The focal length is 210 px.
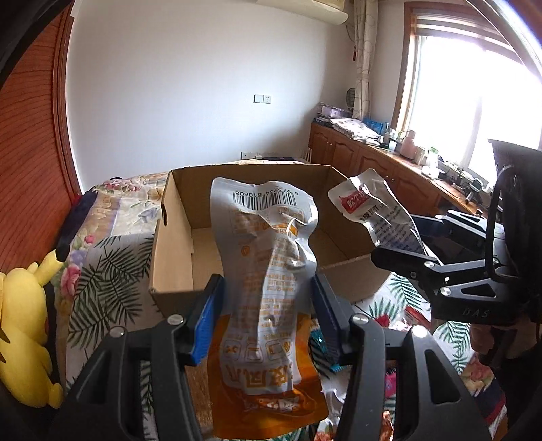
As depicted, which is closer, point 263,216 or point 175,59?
point 263,216

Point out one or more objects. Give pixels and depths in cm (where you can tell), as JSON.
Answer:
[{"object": "bed", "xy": [112, 258], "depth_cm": 29.1}, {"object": "crinkled grey-and-orange pouch", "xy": [271, 278], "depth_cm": 10.3}, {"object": "plump yellow plush toy", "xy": [24, 339]}, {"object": "open cardboard box", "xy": [173, 268], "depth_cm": 21.0}]

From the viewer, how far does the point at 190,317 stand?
0.078 m

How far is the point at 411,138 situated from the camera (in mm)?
1258

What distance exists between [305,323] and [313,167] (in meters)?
0.331

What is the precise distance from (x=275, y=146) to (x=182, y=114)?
39.81 inches

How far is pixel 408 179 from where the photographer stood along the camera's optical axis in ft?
3.759

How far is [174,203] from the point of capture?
283 mm

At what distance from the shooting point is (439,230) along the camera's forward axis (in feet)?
0.499

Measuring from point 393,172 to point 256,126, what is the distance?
1326 millimetres

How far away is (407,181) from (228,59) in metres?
1.745

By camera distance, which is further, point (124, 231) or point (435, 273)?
point (124, 231)

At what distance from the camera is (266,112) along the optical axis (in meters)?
1.831

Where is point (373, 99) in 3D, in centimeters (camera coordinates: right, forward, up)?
(102.2, 160.0, 123.6)

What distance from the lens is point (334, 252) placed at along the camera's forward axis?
37.3cm

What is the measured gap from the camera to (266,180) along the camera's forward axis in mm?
368

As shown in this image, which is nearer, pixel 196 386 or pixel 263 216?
pixel 263 216

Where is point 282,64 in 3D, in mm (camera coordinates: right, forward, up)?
(117, 1548, 1524)
